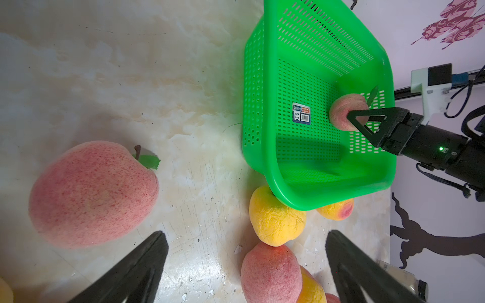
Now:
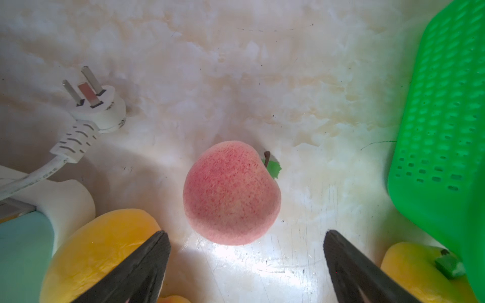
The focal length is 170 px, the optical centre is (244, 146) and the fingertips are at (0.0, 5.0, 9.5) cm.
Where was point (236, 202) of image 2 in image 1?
[102, 193]
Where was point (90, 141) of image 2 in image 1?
out of view
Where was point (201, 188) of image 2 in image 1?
[55, 193]
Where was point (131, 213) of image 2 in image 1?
out of view
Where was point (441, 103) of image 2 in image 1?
[258, 93]
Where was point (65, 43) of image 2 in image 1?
out of view
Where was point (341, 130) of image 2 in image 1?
[206, 120]
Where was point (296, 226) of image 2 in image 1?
[185, 206]
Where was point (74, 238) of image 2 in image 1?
out of view
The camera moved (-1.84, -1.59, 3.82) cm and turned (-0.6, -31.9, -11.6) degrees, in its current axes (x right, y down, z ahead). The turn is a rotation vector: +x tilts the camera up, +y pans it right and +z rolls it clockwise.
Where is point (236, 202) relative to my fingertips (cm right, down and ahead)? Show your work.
In image 1: (102, 193)
Lens distortion: small
Without the rotation = (102, 193) rotated by (0.6, 31.9, 11.6) degrees = (215, 166)
Disparity in y = 166 - 202 = -36 px
Pixels from centre = 166 - 146 = 20 px
Depth = (focal length × move down - pixels from centre × move ahead) / disparity = (170 × (-1.59) - 20 × 3.82) / (-36) = (-270.3 - 76.4) / (-36) = -346.7 / (-36) = 9.6 cm
Right of the camera ≈ -0.5 cm
Down from the camera ≈ 3.0 cm
From the fingertips = (right, down, depth) - fingertips = (-0.5, 3.0, 9.6) - (0.0, 5.0, 9.5) = (-0.5, -2.0, 0.1) cm
Would the fingertips close on that exact spot? no
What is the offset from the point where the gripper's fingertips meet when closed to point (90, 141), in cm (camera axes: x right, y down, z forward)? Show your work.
In image 1: out of view, so can't triangulate
Estimated depth ≈ 13.0 cm
Right of the camera = (x - centre x) × depth / focal length = (90 - 244) × 13.0 / 170 = -11.8 cm
Down from the camera = (y - centre y) × depth / focal length = (141 - 146) × 13.0 / 170 = -0.4 cm
From the fingertips = (right, down, depth) - fingertips = (-11.8, -0.4, 13.0) - (0.0, 5.0, 9.5) = (-11.8, -5.4, 3.5) cm
Would the fingertips close on that exact spot? no
